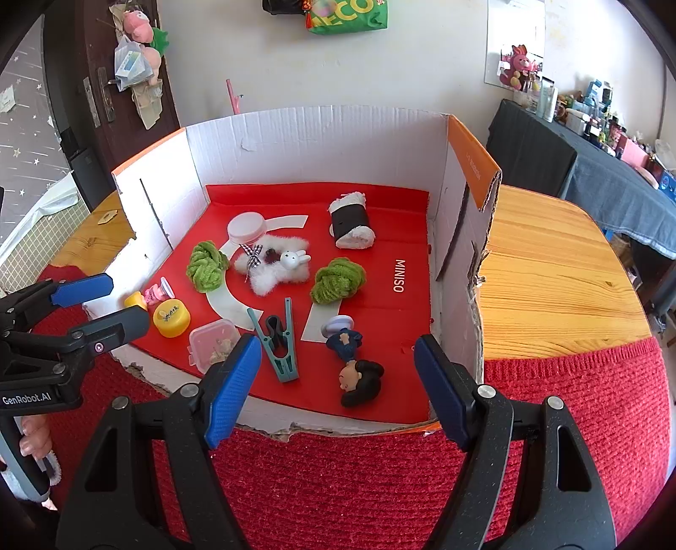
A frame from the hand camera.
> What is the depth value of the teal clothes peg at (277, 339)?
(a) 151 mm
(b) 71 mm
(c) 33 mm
(a)
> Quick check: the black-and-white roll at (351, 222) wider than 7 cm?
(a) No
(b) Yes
(a)
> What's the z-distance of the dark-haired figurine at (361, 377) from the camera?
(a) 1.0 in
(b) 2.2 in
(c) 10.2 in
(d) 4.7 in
(d)
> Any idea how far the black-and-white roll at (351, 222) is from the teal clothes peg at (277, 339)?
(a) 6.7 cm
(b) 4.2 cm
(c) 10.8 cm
(c)
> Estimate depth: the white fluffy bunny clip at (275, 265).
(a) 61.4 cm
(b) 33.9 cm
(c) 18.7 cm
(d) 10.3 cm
(c)
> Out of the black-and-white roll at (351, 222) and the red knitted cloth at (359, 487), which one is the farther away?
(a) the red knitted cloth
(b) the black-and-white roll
(b)
